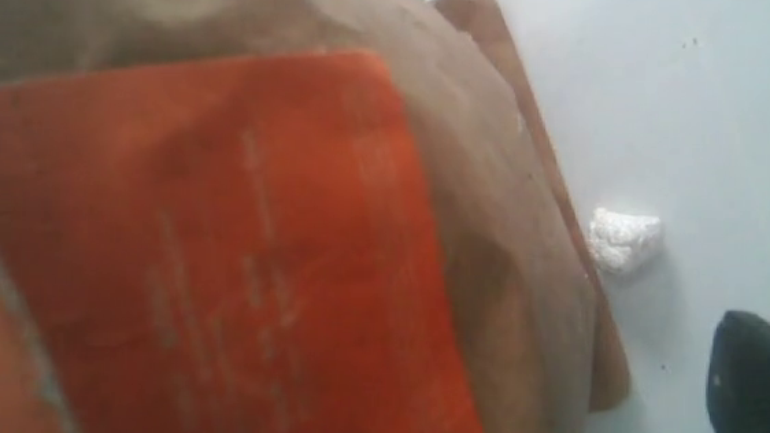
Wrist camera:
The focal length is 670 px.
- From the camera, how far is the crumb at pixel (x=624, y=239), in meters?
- 0.179 m.
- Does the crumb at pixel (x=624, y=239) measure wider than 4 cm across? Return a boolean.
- False
